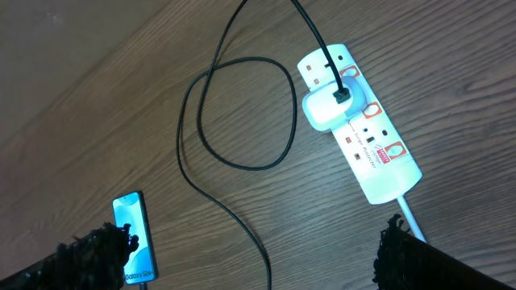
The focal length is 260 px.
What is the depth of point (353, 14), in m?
0.352
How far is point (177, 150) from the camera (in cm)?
44.3
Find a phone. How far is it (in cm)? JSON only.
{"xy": [140, 269], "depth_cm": 46.0}
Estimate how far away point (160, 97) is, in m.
0.484
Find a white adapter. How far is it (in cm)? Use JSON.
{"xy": [380, 160], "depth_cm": 30.1}
